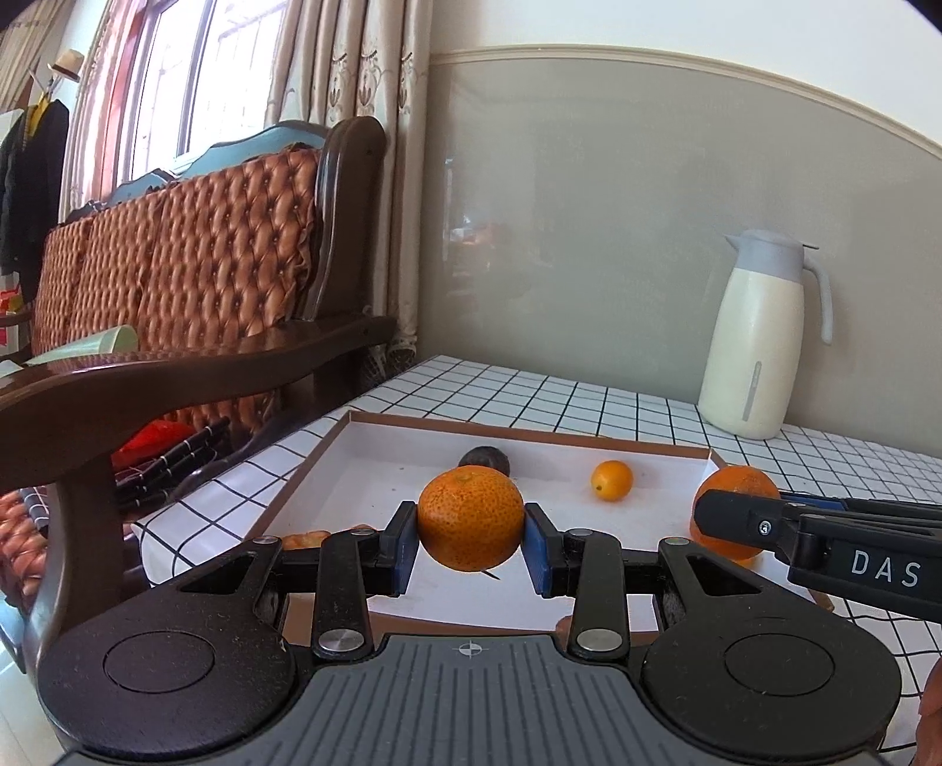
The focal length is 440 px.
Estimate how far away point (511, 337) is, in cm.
72.4
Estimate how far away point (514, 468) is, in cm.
37.6
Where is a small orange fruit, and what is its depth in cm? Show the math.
Location: (613, 479)
Endpoints: (612, 460), (612, 501)
Size in the image = 501 - 460 = 41 px
Real size ≈ 3.3 cm
Depth = focal length * real size / size in the image = 440 * 3.3 / 41 = 35.4 cm
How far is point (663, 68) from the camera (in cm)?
49.4
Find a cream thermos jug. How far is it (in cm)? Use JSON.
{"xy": [760, 320], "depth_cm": 46.0}
